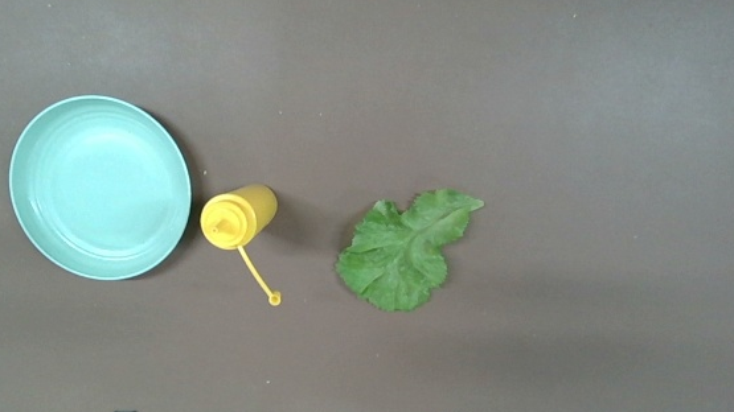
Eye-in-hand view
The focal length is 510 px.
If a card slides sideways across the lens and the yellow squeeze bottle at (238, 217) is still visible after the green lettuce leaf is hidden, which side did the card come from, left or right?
right

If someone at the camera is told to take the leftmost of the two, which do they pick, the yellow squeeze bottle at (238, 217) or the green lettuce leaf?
the yellow squeeze bottle

